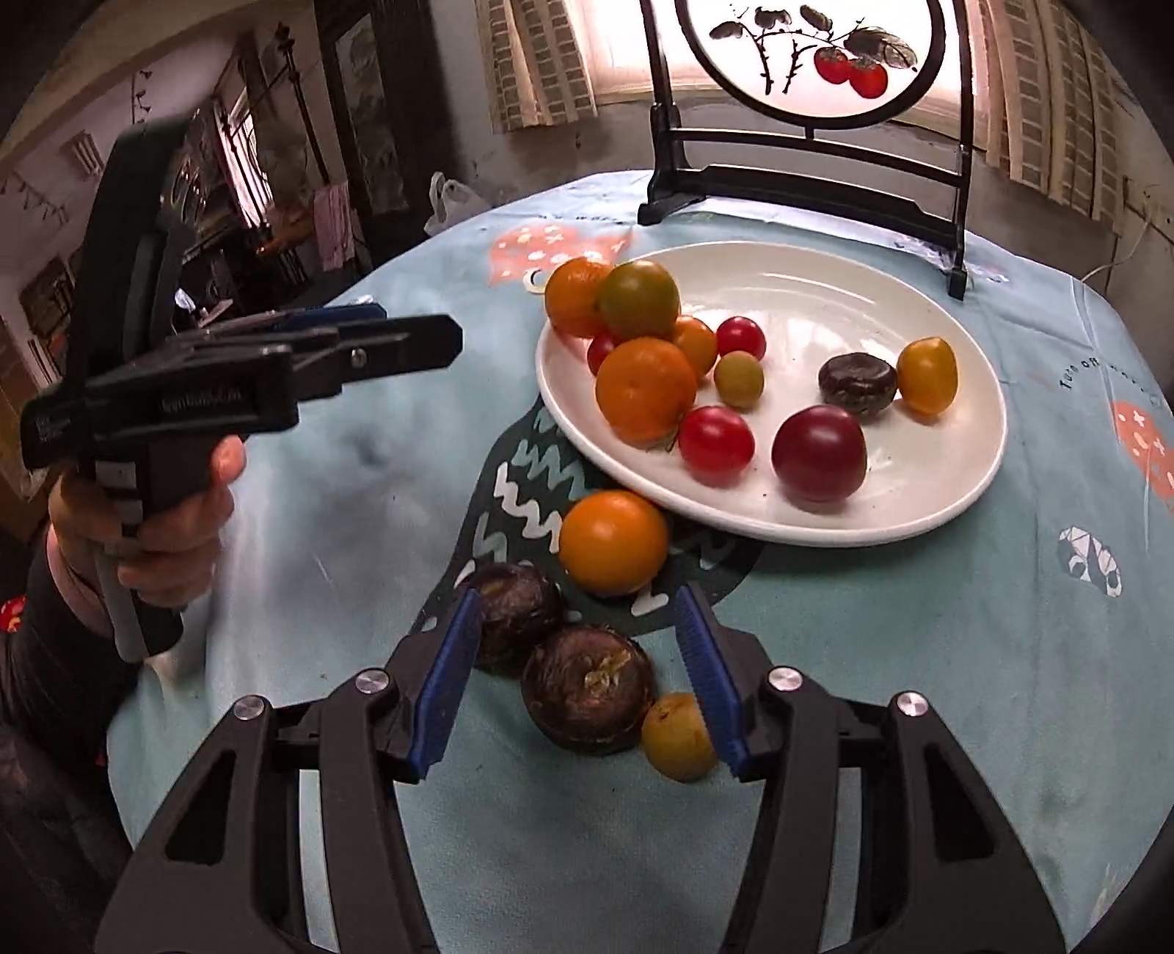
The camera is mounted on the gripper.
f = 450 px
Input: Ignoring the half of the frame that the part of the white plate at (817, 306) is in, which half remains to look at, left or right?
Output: left
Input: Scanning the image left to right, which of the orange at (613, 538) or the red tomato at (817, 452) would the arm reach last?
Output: the red tomato
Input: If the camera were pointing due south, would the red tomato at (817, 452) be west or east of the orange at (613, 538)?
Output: west
